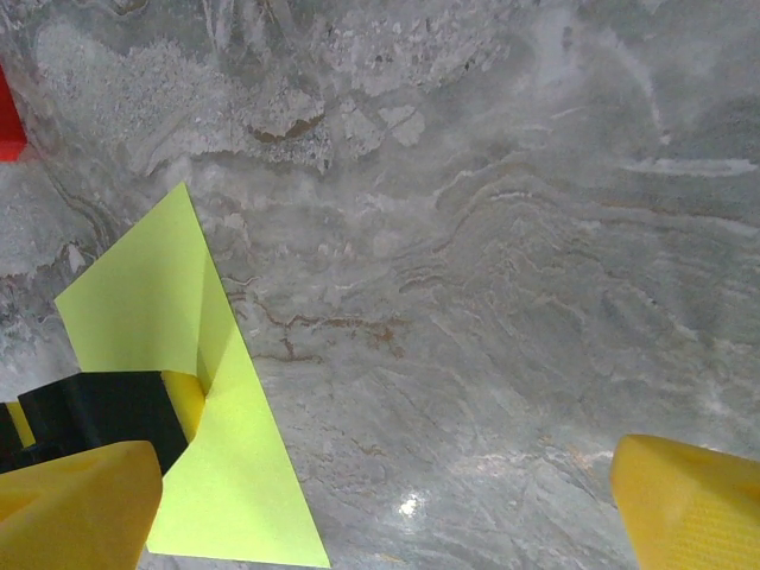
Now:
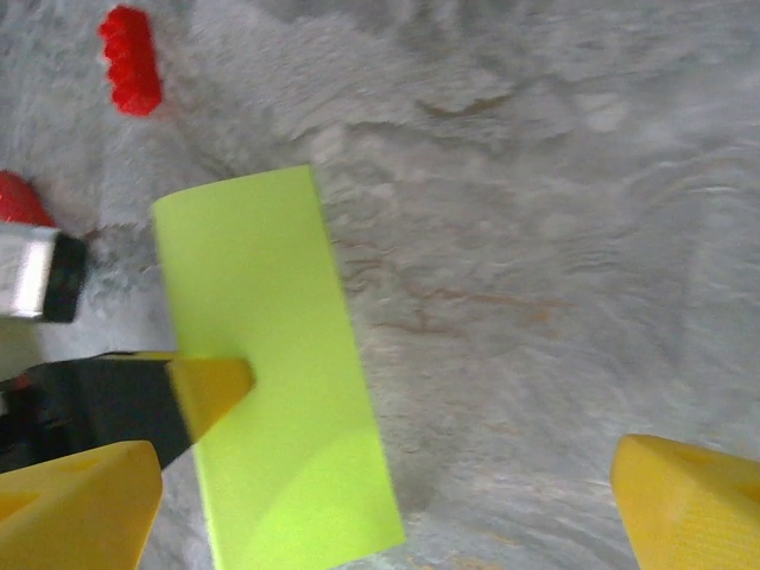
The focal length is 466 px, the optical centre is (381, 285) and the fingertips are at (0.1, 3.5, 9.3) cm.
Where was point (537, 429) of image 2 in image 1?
[403, 448]
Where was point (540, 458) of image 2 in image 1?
[411, 477]
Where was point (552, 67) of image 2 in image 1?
[355, 82]
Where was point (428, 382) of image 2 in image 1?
[304, 411]
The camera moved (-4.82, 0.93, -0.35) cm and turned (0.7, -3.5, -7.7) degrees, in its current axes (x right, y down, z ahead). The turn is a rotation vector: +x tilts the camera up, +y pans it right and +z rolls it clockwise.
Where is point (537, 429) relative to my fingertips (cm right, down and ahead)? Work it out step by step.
Match in image 1: (403, 448)
Lens distortion: small
With the camera's turn undone = (403, 448) rotated by (-0.7, 3.5, 7.7) degrees = (409, 458)
Parallax in x = 409 - 537 = -128 px
Pixels from centre = 409 - 381 = 28 px
Depth = (focal length * move right - pixels from centre * move ahead) / parallax = (466 * (-4.82) - 28 * (-0.35)) / (-128) = (-2246.12 - (-9.8)) / (-128) = -2236.32 / (-128) = 17.5 cm
Right of the camera = (x - centre x) * depth / focal length = (537 - 381) * 17.5 / 466 = 5.9 cm
Down from the camera = (y - centre y) * depth / focal length = (429 - 285) * 17.5 / 466 = 5.4 cm
Offset = (right, down, depth) - fingertips = (5.9, 5.4, 17.5) - (0.1, 3.5, 9.3) = (5.8, 1.9, 8.2) cm
Would the fingertips close on that exact spot? no
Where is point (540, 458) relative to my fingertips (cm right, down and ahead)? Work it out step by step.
Match in image 1: (411, 477)
Lens distortion: small
With the camera's turn undone = (411, 477) rotated by (-0.7, 3.5, 7.7) degrees = (413, 489)
Parallax in x = 413 - 540 = -127 px
Pixels from centre = 413 - 381 = 32 px
Depth = (focal length * move right - pixels from centre * move ahead) / parallax = (466 * (-4.82) - 32 * (-0.35)) / (-127) = (-2246.12 - (-11.2)) / (-127) = -2234.92 / (-127) = 17.6 cm
Right of the camera = (x - centre x) * depth / focal length = (540 - 381) * 17.6 / 466 = 6.0 cm
Down from the camera = (y - centre y) * depth / focal length = (458 - 285) * 17.6 / 466 = 6.5 cm
Offset = (right, down, depth) - fingertips = (6.0, 6.5, 17.6) - (0.1, 3.5, 9.3) = (5.9, 3.0, 8.3) cm
Would the fingertips close on that exact spot? no
